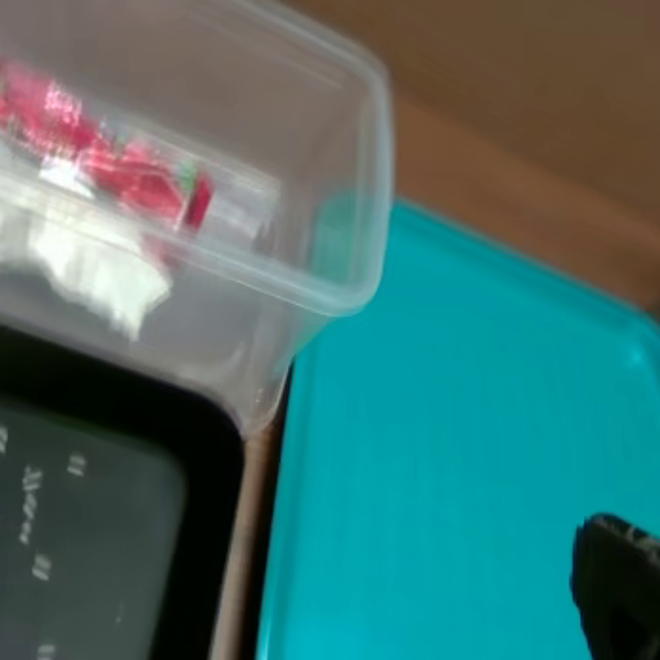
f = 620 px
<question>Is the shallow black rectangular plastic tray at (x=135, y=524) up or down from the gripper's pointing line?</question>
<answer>Move the gripper down.</answer>
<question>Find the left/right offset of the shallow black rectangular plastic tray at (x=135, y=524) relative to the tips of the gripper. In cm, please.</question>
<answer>Best guess: 5.7 centimeters left.</answer>
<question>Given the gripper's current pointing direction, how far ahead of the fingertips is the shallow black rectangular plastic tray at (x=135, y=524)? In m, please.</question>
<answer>Around 0.112 meters to go.</answer>
